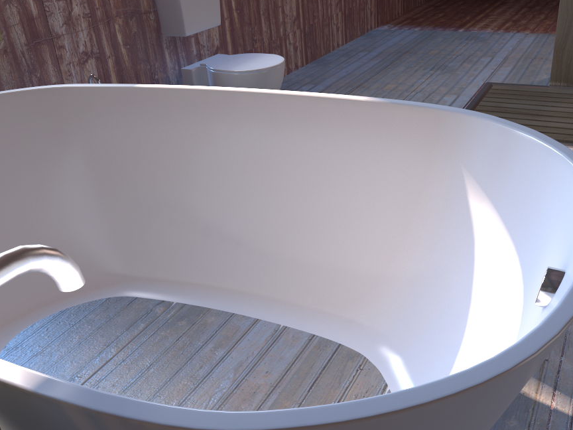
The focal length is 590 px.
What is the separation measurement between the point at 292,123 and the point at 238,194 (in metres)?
0.30

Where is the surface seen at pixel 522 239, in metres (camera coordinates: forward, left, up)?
(1.25, -0.51, -0.05)

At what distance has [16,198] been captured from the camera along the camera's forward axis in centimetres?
201

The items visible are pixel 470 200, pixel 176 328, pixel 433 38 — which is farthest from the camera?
pixel 433 38

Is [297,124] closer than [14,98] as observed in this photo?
Yes

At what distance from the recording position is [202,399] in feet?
5.12

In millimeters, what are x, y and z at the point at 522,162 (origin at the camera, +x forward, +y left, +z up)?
(1284, -523, 115)

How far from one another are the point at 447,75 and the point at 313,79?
94cm

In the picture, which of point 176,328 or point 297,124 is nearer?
point 297,124

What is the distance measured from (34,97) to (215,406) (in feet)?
3.90

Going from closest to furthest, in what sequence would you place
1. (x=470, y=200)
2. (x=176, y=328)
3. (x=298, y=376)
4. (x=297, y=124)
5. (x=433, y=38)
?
1. (x=470, y=200)
2. (x=298, y=376)
3. (x=297, y=124)
4. (x=176, y=328)
5. (x=433, y=38)

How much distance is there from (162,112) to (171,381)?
0.83 meters

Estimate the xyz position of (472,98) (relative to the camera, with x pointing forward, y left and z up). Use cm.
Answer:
(360, -115, 72)

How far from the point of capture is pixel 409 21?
233 inches

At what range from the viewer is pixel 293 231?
180 cm

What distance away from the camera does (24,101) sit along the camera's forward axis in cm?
199

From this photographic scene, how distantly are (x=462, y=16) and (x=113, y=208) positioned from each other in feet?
16.4

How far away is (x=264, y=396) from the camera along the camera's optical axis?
1549mm

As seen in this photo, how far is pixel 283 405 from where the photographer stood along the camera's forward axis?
4.97ft

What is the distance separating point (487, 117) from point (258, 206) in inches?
29.7

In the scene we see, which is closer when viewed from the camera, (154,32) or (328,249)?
(328,249)

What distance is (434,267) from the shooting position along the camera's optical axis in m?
1.54

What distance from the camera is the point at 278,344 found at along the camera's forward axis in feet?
5.66
